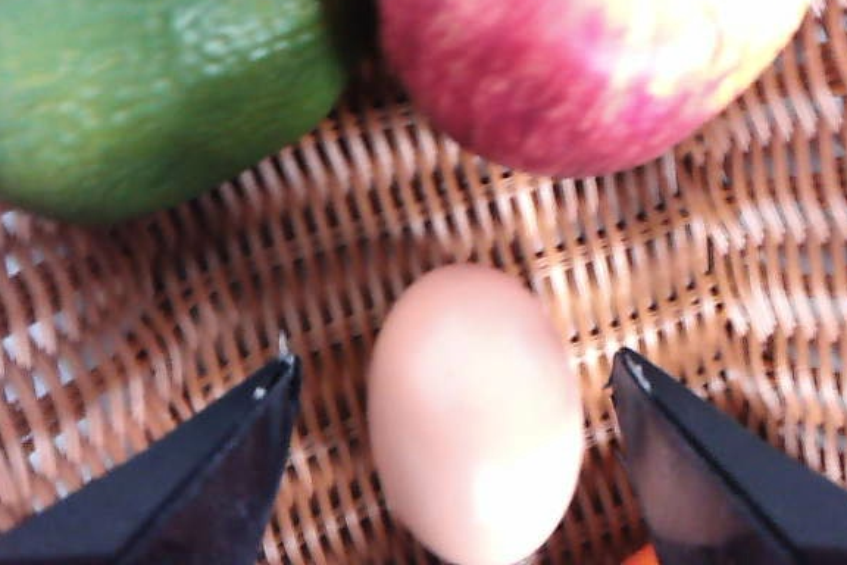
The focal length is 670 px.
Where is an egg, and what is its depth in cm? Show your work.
Pixel: (475, 403)
Edges: (368, 414), (581, 414)
Size in the image = 581 − 368 = 213 px
True size ≈ 4.3 cm
Depth = focal length × true size ÷ size in the image = 670 × 4.3 ÷ 213 = 13.5 cm
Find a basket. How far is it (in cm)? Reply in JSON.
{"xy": [746, 259], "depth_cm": 15.6}
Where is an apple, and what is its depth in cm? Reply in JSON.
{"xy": [580, 9], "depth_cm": 8.8}
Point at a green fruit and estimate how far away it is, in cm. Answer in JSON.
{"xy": [174, 12], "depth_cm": 10.2}
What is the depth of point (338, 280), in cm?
15.8
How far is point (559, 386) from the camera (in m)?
0.130
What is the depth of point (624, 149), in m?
0.105
